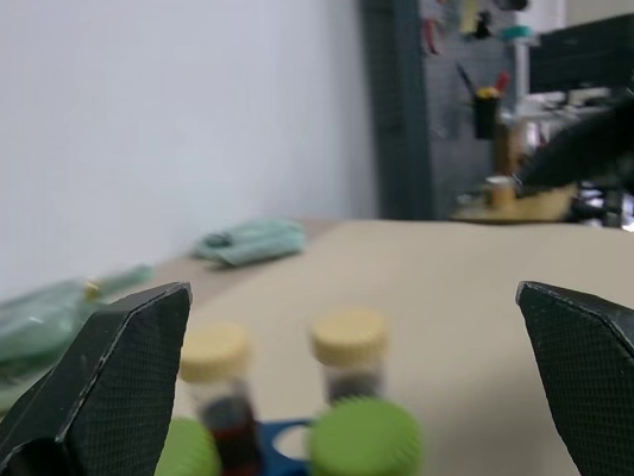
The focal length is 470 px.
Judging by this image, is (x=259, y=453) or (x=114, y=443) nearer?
(x=114, y=443)

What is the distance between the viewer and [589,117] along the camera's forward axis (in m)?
0.208

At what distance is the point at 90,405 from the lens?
59 mm

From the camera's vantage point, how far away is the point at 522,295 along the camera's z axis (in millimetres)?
102

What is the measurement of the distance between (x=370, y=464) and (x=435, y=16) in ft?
4.132

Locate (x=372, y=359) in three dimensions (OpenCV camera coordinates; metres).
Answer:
(0.022, 0.049, 0.188)

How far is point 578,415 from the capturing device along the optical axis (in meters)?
0.078

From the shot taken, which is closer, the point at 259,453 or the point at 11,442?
the point at 11,442

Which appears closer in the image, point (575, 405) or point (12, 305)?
point (575, 405)

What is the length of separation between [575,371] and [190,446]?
0.108 metres

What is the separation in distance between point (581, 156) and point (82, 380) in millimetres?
215

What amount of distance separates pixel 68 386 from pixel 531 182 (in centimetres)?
20.1

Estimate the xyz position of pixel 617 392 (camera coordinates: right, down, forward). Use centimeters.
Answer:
(4.5, 2.3, 6.9)

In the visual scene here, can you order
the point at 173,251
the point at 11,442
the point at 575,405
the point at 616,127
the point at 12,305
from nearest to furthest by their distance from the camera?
the point at 11,442 < the point at 575,405 < the point at 616,127 < the point at 12,305 < the point at 173,251

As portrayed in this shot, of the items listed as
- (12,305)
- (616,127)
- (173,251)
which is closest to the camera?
(616,127)

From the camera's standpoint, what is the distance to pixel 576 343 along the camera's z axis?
0.262 feet

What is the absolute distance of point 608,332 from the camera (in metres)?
0.072

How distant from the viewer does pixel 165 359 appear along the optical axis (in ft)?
0.280

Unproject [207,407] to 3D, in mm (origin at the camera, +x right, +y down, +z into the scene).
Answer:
(-48, 74, 199)

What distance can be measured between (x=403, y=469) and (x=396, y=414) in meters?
0.017

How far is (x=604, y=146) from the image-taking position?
209 mm

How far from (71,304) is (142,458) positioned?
42.1 centimetres

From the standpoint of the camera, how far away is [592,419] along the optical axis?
0.075 meters
